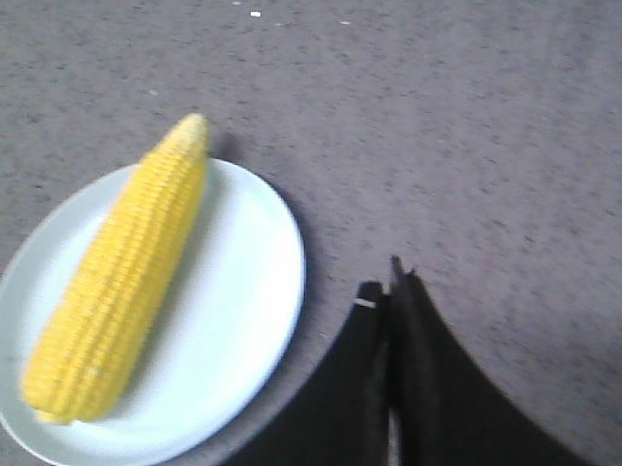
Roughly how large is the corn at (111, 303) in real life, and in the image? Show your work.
True size ≈ 18.3 cm
Edge pixels: (52, 422), (204, 118)
Size in pixels = √((204 − 52)² + (422 − 118)²) = 340 px
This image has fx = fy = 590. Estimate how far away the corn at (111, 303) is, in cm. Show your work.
Depth = focal length × true size / size in pixels = 590 × 18.3 / 340 = 31.8 cm
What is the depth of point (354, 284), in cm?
35.1
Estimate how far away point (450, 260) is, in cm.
35.1
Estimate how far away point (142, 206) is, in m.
0.338
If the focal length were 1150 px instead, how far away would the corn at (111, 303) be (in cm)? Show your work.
Depth = focal length × true size / size in pixels = 1150 × 18.3 / 340 = 61.9 cm
